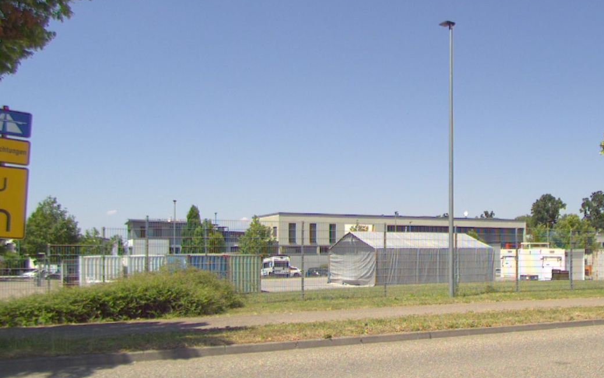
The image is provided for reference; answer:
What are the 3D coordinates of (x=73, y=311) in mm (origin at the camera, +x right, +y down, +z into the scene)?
(-4273, 2268, 11371)

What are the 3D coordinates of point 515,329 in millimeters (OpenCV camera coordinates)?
(3573, 2246, 9104)

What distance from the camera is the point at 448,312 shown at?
994cm

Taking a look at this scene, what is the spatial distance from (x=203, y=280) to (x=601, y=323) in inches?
323

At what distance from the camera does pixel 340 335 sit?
822 cm

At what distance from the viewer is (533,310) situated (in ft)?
33.5

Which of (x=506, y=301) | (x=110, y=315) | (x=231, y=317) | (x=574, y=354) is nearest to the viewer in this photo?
(x=574, y=354)

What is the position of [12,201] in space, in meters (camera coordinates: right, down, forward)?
(-3.62, 0.19, 7.84)

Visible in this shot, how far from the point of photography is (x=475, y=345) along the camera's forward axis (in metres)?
7.76

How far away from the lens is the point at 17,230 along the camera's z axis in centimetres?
786

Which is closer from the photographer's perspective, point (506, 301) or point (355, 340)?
point (355, 340)

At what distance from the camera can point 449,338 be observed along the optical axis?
27.0ft

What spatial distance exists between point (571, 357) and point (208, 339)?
470 centimetres

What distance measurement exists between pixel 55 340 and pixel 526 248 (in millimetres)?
54454

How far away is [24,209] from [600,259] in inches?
1660

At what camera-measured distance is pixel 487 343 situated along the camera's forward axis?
25.6 feet

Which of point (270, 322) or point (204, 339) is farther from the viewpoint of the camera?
point (270, 322)

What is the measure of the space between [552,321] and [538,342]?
2270 mm

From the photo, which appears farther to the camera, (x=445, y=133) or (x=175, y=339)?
(x=445, y=133)

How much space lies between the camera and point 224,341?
7551 millimetres

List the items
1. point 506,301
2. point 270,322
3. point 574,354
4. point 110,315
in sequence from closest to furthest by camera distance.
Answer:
point 574,354, point 270,322, point 110,315, point 506,301

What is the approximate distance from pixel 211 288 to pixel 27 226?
17.3ft

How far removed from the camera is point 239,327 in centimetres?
842
